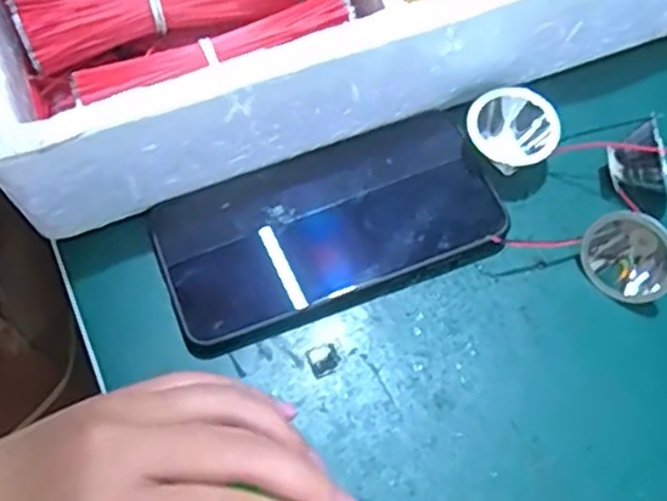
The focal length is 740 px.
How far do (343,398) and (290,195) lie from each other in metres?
0.10

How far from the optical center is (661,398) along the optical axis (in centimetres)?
34.3

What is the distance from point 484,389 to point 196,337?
13.5cm

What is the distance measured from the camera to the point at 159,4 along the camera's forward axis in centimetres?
36.2

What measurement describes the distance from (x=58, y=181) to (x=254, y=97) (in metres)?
0.09

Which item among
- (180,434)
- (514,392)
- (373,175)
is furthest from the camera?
(373,175)

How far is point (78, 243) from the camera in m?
0.37

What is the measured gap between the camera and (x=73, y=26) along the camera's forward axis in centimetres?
35.0

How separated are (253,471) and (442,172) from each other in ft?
0.64

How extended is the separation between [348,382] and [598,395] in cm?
11.6

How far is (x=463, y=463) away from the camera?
1.078 ft

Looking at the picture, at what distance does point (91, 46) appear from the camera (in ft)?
1.18

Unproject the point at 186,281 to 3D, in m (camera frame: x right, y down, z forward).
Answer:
(-0.070, 0.015, 0.354)

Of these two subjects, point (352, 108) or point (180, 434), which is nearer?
point (180, 434)

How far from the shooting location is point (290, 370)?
1.134 ft

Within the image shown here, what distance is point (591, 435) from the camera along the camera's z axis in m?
0.34

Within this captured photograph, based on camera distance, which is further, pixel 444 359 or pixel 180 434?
pixel 444 359

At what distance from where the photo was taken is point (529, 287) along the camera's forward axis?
36.3cm

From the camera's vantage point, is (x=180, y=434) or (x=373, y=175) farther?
(x=373, y=175)

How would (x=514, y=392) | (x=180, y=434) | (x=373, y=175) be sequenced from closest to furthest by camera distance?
(x=180, y=434)
(x=514, y=392)
(x=373, y=175)

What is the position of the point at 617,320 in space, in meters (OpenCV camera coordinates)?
(0.136, 0.034, 0.355)

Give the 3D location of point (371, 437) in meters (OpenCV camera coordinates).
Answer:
(0.017, 0.084, 0.334)

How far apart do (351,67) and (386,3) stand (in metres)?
0.04
